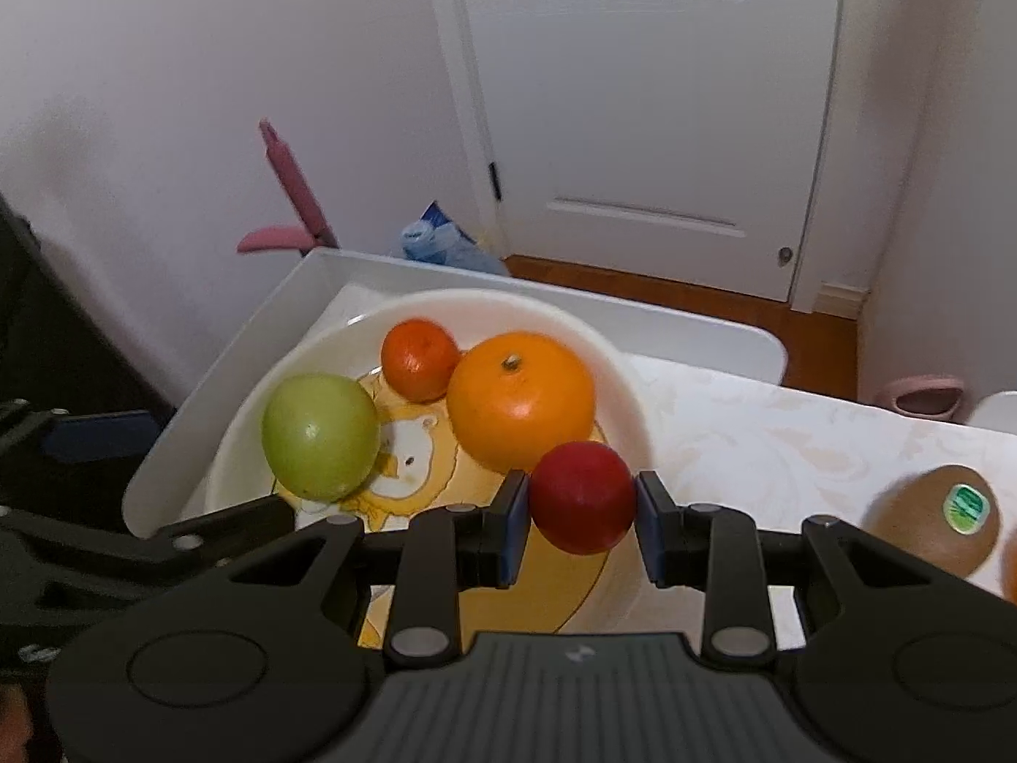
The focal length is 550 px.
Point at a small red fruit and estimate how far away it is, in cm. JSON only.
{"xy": [580, 487], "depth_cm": 13.1}
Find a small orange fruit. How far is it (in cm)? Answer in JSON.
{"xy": [520, 391], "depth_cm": 20.1}
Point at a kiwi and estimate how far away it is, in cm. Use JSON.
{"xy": [942, 517], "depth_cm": 16.7}
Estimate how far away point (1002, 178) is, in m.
0.485
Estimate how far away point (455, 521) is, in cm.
9.6
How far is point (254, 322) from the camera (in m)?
0.260
